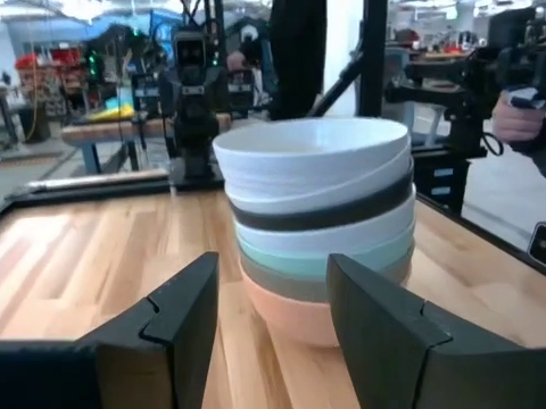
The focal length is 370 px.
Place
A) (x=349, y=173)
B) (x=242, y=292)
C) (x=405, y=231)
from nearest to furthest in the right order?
(x=349, y=173) < (x=405, y=231) < (x=242, y=292)

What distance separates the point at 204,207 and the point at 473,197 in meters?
2.651

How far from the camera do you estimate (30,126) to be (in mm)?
4599

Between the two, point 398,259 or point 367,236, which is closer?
point 367,236

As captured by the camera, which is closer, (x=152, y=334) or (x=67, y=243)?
(x=152, y=334)

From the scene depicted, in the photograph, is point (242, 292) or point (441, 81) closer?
point (242, 292)

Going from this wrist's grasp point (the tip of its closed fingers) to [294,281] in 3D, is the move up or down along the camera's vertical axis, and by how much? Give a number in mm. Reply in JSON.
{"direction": "down", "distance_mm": 35}

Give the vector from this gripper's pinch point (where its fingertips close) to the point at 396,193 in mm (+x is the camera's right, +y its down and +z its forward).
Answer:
(83, -28, 153)

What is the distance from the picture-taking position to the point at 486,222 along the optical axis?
7.875 feet

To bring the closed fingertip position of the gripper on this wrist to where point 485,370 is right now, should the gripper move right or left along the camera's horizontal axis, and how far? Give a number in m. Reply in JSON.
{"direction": "right", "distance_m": 0.026}

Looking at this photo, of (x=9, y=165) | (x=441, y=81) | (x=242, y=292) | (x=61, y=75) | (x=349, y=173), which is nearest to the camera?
(x=349, y=173)

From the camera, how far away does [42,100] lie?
14.896 ft

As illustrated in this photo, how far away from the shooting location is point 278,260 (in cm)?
26.2

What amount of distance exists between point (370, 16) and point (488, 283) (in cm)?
53.7

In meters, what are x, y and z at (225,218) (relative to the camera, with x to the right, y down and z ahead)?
(-0.079, 0.024, 0.608)

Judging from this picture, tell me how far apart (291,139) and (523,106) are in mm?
442

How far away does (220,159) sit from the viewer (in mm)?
272

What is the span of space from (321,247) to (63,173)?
4.177 m

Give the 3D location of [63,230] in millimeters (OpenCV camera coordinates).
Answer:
(-353, 43, 592)

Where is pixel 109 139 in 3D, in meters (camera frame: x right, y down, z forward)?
(-0.748, -0.300, 1.634)

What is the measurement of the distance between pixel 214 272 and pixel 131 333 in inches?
1.34

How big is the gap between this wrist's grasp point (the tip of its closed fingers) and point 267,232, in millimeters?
149

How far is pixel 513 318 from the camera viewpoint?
0.364 metres

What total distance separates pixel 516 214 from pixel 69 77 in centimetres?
501.2

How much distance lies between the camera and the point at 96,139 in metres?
1.617

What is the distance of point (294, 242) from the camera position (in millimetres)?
254

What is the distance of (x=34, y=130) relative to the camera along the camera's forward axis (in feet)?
15.138
